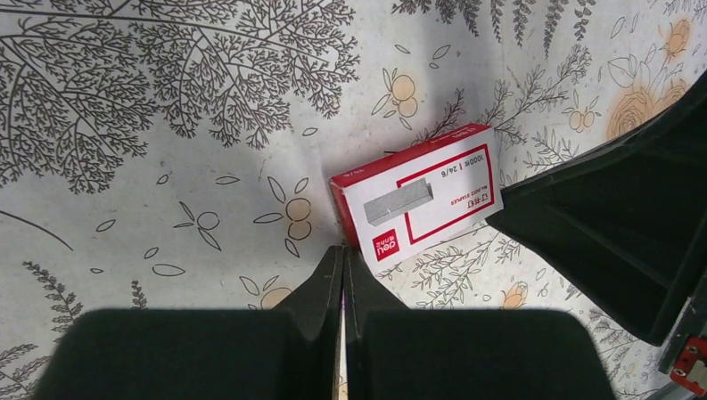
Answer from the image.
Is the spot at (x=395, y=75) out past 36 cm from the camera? No
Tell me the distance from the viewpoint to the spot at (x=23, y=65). Maybe 9.8 cm.
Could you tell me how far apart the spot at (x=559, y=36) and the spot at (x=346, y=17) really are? It's about 10.8 cm.
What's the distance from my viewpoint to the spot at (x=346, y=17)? The spot at (x=346, y=17) sits about 13.1 cm away.
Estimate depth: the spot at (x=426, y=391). The camera is 2.9 cm from the spot at (x=426, y=391).
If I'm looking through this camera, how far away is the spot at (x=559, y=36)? The camera is 17.6 cm from the spot at (x=559, y=36).
